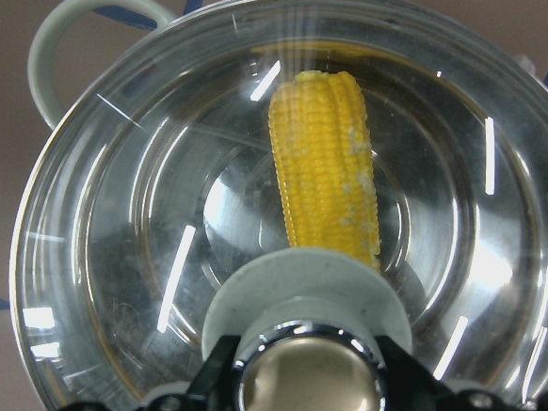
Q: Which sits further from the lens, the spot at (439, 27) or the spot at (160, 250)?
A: the spot at (160, 250)
